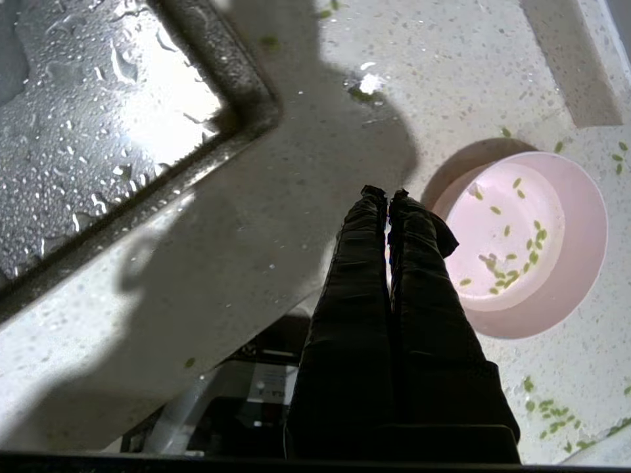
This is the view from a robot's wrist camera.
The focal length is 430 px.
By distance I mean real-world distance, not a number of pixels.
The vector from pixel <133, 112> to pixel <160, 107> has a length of 0.017 meters.
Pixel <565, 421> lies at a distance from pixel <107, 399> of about 0.395 meters.
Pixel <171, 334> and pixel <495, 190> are 0.259 meters apart.
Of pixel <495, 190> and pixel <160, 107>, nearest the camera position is pixel <160, 107>.
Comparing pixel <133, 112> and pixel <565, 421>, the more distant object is pixel <565, 421>.
